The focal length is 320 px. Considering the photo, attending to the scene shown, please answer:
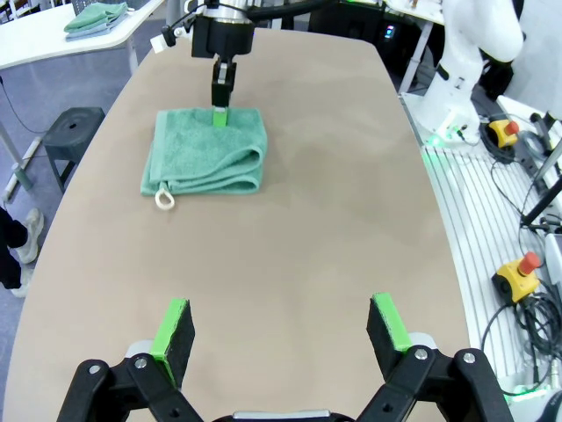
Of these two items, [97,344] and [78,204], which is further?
[78,204]

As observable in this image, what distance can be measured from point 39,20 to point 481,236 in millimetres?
1820

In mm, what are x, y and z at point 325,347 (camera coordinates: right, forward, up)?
(51, 339, -149)

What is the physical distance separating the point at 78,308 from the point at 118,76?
8.016ft

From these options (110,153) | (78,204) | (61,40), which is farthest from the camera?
(61,40)

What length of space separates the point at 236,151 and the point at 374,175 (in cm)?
22.2

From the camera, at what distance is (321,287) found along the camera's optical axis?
38.1cm

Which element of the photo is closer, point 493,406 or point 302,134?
point 493,406

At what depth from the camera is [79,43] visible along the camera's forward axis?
73.5cm

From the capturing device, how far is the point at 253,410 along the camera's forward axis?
29.2cm

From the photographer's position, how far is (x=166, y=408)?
0.07 meters

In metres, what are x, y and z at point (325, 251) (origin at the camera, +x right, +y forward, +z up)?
(0.059, 0.410, -0.046)

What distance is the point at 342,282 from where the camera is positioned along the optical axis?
387mm

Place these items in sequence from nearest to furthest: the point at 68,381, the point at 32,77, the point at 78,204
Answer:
the point at 68,381, the point at 78,204, the point at 32,77

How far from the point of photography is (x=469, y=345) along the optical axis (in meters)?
0.34

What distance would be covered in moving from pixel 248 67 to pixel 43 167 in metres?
1.66

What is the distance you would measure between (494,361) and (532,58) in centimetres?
266.5

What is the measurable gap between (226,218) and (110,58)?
9.105ft

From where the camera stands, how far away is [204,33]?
40.0 centimetres

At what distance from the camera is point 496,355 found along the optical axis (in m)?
0.47

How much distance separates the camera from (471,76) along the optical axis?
638 millimetres

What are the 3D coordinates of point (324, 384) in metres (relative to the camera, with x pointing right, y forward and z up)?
(0.049, 0.314, -0.184)

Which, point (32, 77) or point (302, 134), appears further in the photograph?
point (32, 77)
